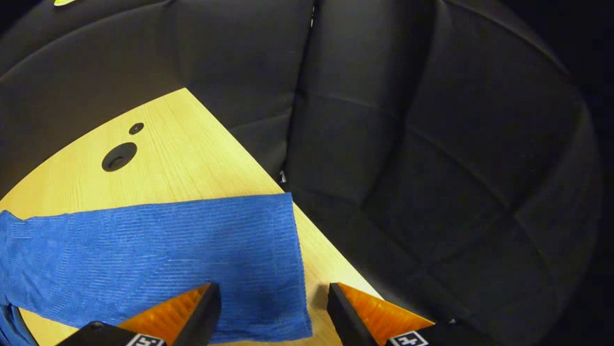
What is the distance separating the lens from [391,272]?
66.4 centimetres

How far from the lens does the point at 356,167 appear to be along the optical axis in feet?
1.874

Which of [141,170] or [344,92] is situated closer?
[141,170]

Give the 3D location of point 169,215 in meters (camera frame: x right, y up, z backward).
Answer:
(-0.115, -0.039, -0.159)

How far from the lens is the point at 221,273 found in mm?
133

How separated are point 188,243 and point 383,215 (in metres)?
0.540

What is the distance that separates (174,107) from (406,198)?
525mm

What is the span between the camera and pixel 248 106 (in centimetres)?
48.6

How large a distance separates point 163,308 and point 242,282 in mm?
59

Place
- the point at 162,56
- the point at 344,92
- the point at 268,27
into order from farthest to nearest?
the point at 344,92, the point at 268,27, the point at 162,56

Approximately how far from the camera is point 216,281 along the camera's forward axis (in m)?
0.128

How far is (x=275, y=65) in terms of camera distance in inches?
17.26

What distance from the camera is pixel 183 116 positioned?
267 millimetres

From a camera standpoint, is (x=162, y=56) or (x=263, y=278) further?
(x=162, y=56)

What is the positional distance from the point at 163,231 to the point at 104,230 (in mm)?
72

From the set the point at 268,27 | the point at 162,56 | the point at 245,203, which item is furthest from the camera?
the point at 268,27

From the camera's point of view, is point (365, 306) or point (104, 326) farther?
point (365, 306)

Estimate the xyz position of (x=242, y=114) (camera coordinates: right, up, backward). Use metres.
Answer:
(-0.145, 0.159, -0.492)

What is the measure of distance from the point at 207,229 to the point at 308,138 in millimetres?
471

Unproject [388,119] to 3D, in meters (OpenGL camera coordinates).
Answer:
(0.177, 0.130, -0.447)

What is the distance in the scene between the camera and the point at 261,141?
0.608 m

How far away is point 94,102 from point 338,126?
1.678 ft

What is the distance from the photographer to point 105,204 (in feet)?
0.511
